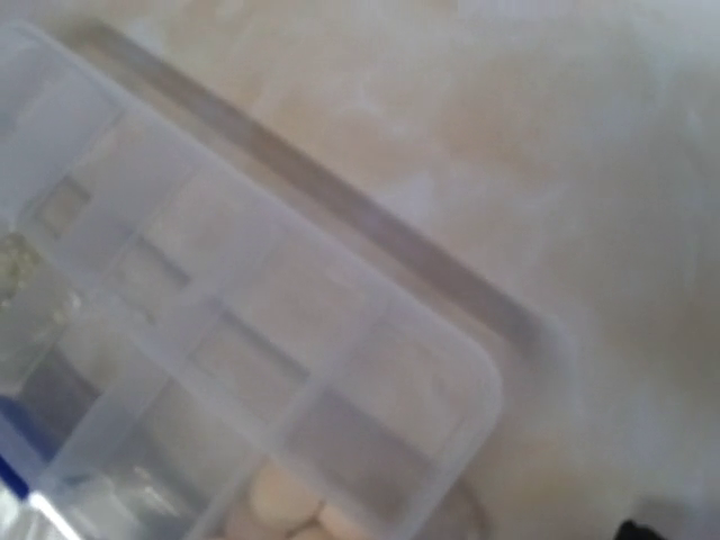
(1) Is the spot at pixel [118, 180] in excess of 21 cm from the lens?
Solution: No.
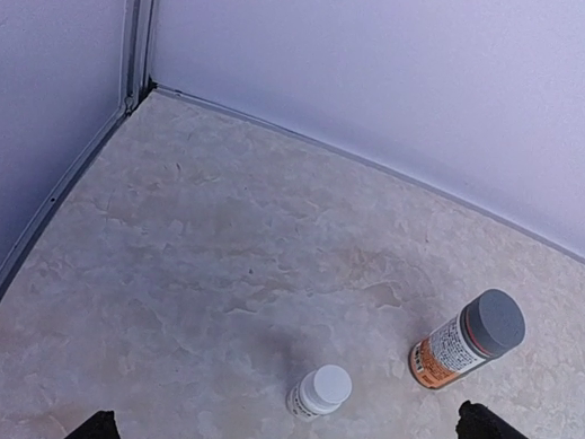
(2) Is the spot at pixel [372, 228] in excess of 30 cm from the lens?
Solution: Yes.
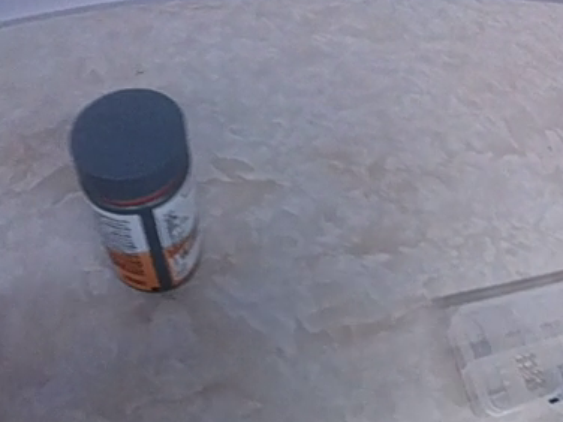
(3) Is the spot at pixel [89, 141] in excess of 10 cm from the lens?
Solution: Yes.
